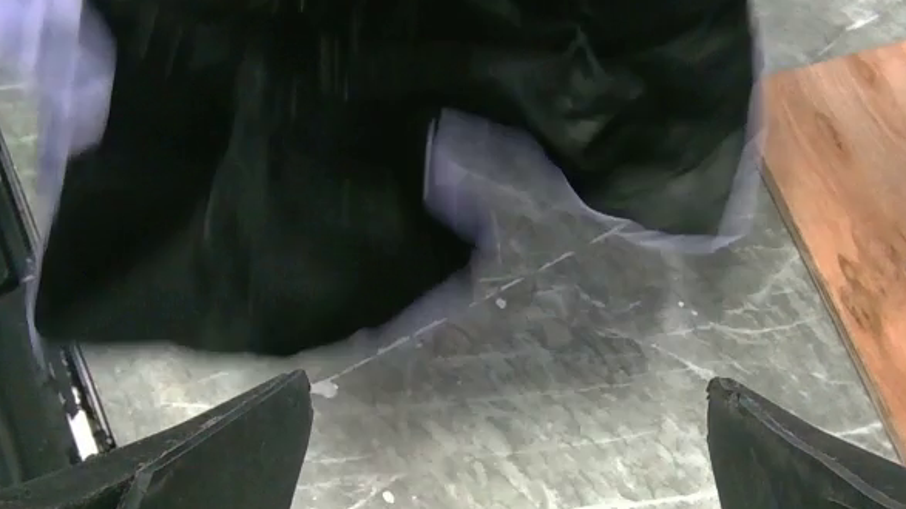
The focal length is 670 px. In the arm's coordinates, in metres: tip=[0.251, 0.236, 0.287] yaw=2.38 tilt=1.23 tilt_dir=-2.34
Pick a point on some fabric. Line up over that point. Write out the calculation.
Fabric: at (256, 232)
Where the gripper would land: (513, 497)
Offset right in the image: about -0.098 m
Offset up in the image: about 0.082 m
Image right, in the arm's axes = (cos(yaw), sin(yaw)) = (cos(2.38), sin(2.38)) = (-0.724, 0.690)
Image up, in the arm's axes = (-sin(yaw), cos(yaw)) = (-0.690, -0.724)
Move = offset right * image right + offset up * image up = -0.098 * (-0.724, 0.690) + 0.082 * (-0.690, -0.724) = (0.014, -0.127) m
New position = tip + move = (0.251, 0.236) + (0.014, -0.127) = (0.265, 0.109) m
Length of the move = sqrt(0.014^2 + (-0.127)^2) = 0.128 m
Lined up to begin with (within 0.02 m)? 0.128 >= 0.02, so no
